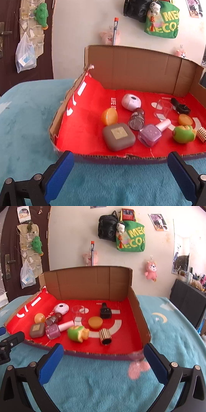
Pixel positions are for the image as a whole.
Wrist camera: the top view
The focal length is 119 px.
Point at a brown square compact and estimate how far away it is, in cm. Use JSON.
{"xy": [118, 135], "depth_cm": 19.0}
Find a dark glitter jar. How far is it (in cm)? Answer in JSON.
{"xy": [137, 119], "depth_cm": 21.3}
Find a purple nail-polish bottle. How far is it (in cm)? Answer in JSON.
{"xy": [152, 133], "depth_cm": 19.8}
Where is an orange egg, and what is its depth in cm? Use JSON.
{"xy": [109, 116], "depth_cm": 21.1}
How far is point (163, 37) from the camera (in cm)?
88.0
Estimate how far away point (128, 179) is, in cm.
15.3
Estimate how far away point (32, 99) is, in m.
0.285
